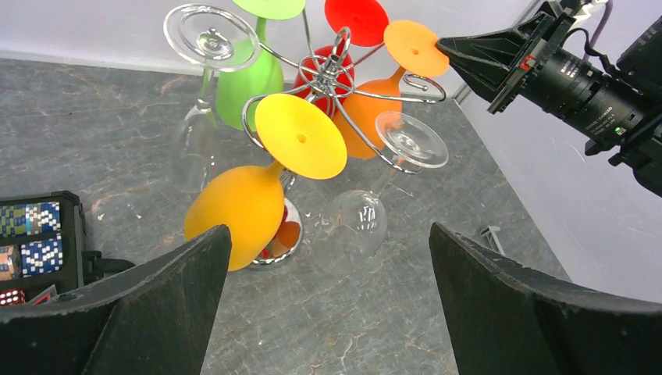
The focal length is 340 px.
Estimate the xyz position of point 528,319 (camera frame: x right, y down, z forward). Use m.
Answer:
(0.043, 0.029, 0.074)

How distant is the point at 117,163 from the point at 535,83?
58.2 centimetres

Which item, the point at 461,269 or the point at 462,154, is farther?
the point at 462,154

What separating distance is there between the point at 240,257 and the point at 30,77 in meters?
0.539

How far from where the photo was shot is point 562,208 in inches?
32.65

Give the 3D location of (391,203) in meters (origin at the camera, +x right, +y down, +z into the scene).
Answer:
(0.114, 0.031, 0.700)

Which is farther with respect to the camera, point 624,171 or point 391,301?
point 624,171

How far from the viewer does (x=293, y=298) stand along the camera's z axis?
1.690 ft

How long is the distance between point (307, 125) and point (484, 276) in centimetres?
18.3

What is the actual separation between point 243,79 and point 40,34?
1.556ft

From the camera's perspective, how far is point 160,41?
647 mm

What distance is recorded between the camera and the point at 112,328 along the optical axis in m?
0.069

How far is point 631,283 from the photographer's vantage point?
715mm

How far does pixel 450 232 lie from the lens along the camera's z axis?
127 millimetres

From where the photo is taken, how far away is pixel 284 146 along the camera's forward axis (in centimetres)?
22.9

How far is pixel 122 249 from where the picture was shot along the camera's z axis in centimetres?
46.3

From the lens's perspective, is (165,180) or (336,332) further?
(165,180)

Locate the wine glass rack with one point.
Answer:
[335,74]
